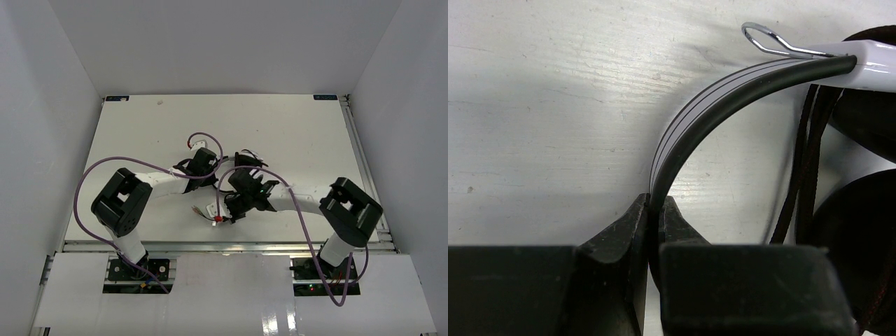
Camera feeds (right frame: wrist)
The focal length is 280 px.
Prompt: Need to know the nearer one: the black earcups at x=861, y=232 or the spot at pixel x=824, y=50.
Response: the spot at pixel x=824, y=50

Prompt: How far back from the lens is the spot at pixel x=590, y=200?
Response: 14 cm

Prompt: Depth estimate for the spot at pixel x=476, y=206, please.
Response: 13 cm

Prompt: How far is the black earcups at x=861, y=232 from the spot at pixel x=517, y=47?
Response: 22 cm

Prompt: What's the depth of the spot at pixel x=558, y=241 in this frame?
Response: 14 cm

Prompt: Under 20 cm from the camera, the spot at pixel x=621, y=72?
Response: yes

